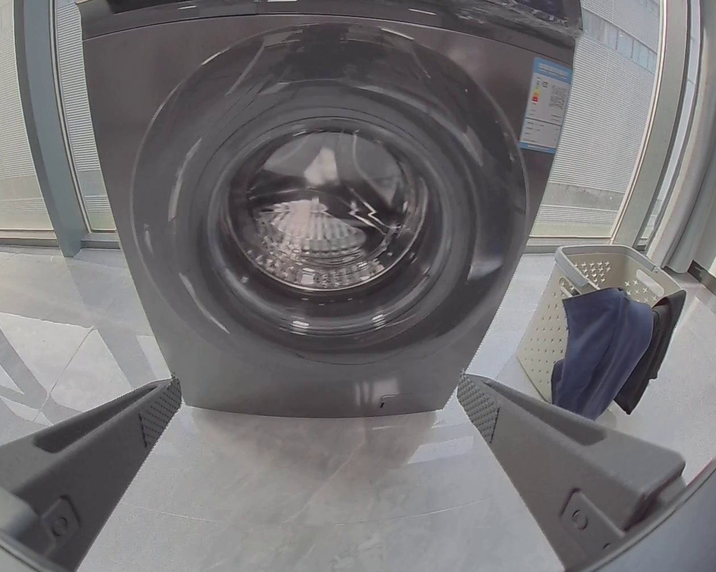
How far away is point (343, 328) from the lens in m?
0.463

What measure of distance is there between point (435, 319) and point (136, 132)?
0.464 m

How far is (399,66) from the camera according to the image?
0.227 metres

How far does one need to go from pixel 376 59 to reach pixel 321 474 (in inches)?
27.00

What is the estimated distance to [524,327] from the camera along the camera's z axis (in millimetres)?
978

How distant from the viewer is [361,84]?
0.236 meters

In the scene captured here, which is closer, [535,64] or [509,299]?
[535,64]

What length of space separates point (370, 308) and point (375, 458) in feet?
1.195

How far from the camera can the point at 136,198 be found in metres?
0.262

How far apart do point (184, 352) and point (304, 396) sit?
245 millimetres

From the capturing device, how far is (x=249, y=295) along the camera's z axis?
1.375 ft

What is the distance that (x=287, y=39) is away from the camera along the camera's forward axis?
200 millimetres

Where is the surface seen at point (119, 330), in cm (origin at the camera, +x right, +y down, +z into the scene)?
(-70.8, 16.5, 72.6)

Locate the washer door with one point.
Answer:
(326, 212)

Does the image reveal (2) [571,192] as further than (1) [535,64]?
Yes

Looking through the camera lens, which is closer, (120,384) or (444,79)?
(444,79)

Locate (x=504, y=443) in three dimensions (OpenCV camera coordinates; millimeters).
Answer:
(45, 48, 82)

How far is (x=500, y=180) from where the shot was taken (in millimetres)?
306
